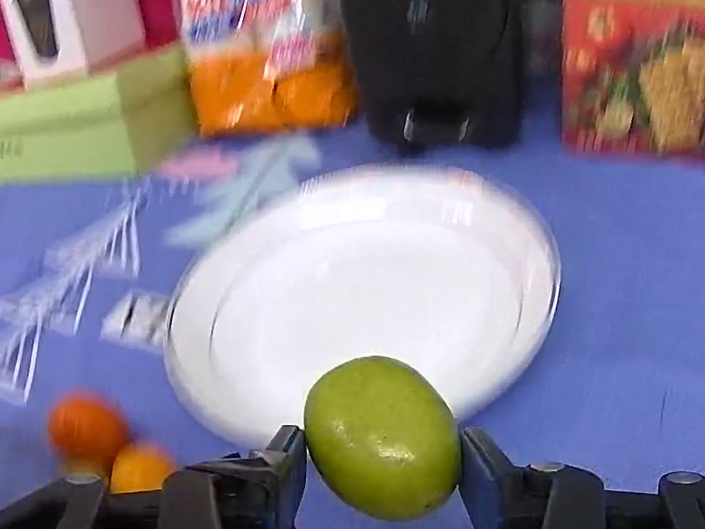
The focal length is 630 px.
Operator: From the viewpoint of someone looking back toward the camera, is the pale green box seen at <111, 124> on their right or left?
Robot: Right
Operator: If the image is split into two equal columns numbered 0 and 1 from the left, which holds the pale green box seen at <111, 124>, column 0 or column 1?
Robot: Column 0
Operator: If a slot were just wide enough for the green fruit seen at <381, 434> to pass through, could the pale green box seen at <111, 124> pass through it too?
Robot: No
